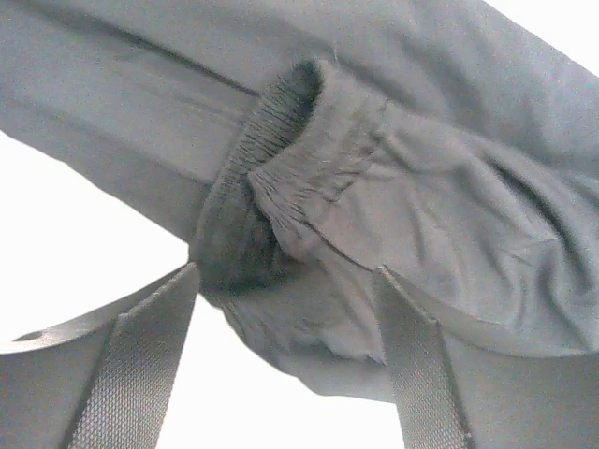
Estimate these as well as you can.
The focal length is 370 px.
Input: At which pixel can you see the elastic waistband, and how far away, in inches?
Output: (281, 140), 8.5 inches
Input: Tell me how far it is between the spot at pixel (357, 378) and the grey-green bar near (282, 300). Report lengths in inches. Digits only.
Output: No grey-green bar visible
